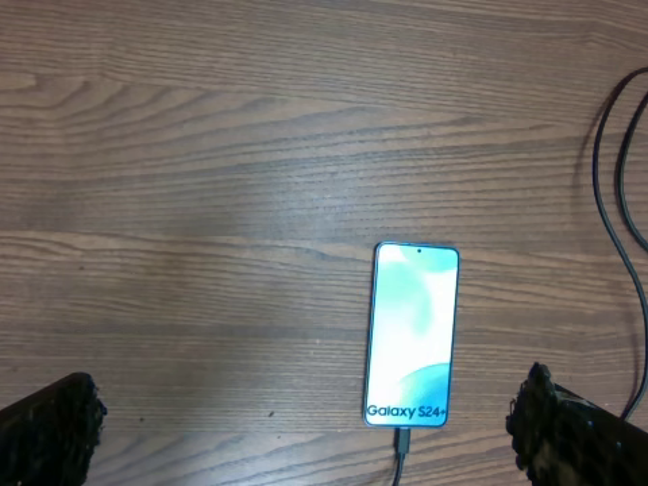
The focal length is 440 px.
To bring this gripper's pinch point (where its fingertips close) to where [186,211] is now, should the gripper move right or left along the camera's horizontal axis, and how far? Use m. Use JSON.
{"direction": "left", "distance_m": 0.109}

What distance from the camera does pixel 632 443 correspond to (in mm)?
66

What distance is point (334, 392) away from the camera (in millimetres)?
377

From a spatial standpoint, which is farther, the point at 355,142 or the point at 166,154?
the point at 355,142

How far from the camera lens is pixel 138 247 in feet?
1.146

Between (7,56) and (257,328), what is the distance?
0.956 feet

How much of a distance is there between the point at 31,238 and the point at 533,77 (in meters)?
0.455

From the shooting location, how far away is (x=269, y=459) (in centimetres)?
36.7

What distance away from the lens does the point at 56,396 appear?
79mm

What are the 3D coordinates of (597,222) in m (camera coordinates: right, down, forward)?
(0.260, -0.020, 0.420)

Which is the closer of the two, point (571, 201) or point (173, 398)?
point (173, 398)

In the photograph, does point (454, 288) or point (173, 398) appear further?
point (454, 288)

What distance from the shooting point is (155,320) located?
352 millimetres

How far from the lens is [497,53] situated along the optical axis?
1.319 feet

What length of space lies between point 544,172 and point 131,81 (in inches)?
14.59

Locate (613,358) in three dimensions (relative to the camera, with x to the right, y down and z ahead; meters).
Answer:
(0.277, 0.111, 0.423)

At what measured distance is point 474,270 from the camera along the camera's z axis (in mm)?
398

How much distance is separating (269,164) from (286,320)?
0.132 metres

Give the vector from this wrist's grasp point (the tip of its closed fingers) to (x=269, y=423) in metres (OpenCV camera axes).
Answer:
(-0.043, 0.118, 0.272)

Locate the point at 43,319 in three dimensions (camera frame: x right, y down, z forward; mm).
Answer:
(-221, 60, 338)

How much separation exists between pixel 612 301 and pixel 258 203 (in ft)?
1.137

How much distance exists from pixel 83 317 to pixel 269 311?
0.148 m

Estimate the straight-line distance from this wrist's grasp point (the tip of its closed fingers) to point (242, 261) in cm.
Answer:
27.6

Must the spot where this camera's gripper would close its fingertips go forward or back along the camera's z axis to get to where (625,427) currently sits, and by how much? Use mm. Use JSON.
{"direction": "back", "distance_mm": 24}

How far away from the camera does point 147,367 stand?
351mm
